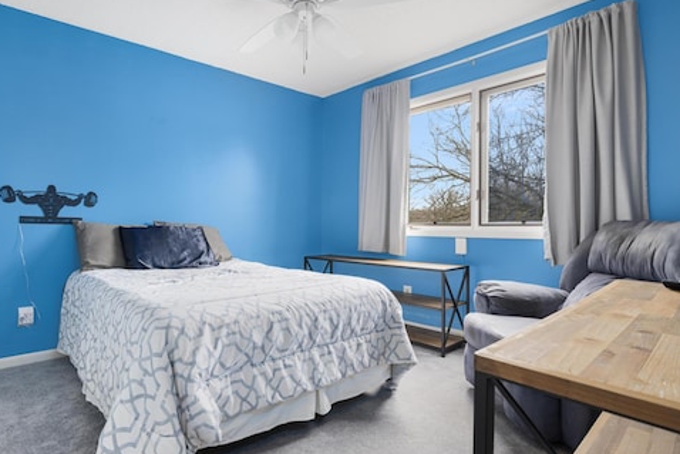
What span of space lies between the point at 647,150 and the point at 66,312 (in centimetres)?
397

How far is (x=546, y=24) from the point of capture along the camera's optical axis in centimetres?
295

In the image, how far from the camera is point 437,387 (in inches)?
95.6

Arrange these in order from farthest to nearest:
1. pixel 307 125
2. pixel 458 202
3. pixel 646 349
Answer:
1. pixel 307 125
2. pixel 458 202
3. pixel 646 349

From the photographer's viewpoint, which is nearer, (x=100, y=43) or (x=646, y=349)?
(x=646, y=349)

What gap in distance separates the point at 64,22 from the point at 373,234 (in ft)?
10.4

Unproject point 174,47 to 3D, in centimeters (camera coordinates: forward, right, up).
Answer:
(320, -144, 155)

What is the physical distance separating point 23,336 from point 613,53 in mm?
4363

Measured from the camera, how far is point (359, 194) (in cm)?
423

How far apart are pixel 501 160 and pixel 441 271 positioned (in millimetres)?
1095

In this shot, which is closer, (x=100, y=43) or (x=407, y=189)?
(x=100, y=43)

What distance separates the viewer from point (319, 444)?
1.74m

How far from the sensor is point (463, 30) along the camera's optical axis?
3.13m

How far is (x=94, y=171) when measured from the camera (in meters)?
2.85

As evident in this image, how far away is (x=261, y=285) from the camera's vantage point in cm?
211

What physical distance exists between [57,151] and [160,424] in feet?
7.85

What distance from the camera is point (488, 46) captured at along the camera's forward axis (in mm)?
3256

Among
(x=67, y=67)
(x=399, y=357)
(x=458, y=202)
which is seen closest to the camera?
(x=399, y=357)

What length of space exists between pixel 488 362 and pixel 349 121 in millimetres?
4059

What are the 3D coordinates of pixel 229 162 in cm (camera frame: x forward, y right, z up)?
(375, -111, 64)

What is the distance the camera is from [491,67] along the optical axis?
327cm

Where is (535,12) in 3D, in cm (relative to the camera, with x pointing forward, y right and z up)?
(291, 137, 153)

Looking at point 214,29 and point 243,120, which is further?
point 243,120
